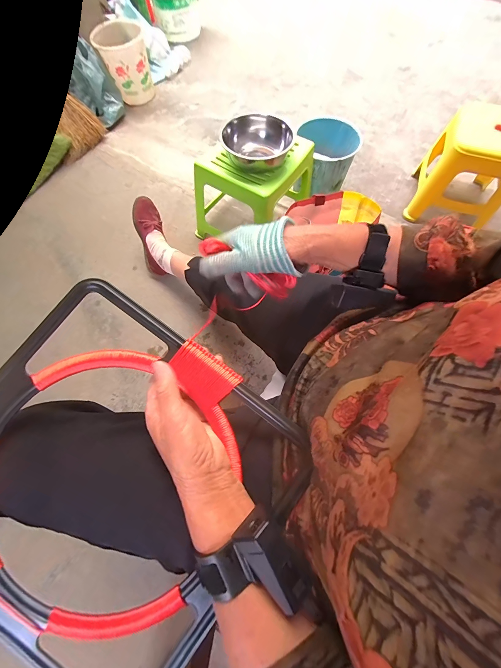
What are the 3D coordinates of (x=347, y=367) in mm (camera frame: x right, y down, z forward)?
(92, 31, 260)

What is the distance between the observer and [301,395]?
29.8cm

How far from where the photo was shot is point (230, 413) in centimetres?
34.2

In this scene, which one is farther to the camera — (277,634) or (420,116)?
(420,116)

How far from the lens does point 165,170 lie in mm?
1172

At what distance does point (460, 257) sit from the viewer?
287 mm

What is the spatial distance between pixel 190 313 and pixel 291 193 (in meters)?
0.595

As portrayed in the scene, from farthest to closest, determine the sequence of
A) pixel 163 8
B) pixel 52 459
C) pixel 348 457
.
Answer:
1. pixel 163 8
2. pixel 52 459
3. pixel 348 457

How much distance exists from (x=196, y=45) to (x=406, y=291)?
6.476 ft

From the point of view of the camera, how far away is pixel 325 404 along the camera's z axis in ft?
0.846

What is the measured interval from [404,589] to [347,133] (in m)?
1.176

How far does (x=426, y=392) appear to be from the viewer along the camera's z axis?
0.174 metres

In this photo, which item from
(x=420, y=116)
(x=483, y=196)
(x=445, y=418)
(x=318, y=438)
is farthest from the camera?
(x=420, y=116)

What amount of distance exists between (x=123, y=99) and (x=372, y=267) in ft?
5.419

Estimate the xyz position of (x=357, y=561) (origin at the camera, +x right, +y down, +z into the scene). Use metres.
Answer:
(0.062, 0.131, 0.158)

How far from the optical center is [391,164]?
111.9 cm

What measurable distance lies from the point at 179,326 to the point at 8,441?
2.122 ft

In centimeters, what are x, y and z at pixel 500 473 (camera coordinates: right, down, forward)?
(12.0, 6.7, 13.2)

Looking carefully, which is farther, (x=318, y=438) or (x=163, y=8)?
(x=163, y=8)

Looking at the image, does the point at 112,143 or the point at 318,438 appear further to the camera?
the point at 112,143

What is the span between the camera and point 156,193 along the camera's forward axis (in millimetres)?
1120

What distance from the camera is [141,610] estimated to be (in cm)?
27.3

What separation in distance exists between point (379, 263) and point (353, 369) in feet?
0.461
